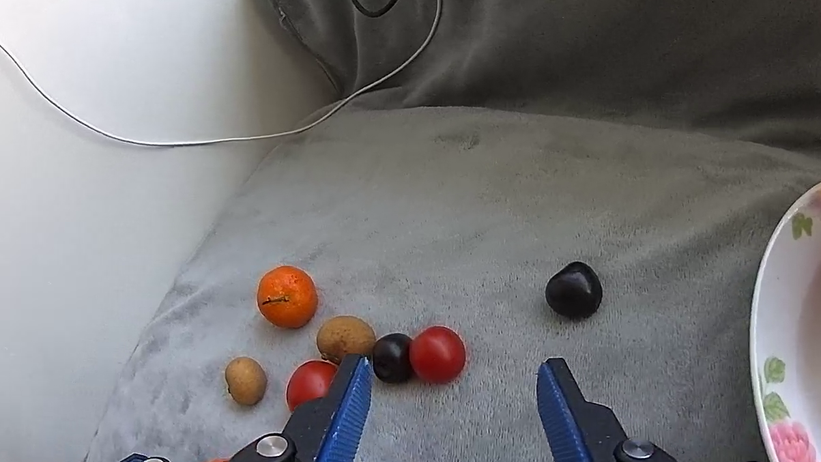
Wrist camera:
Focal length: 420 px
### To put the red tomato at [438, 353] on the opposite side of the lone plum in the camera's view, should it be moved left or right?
right

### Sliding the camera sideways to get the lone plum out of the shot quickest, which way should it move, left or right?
left

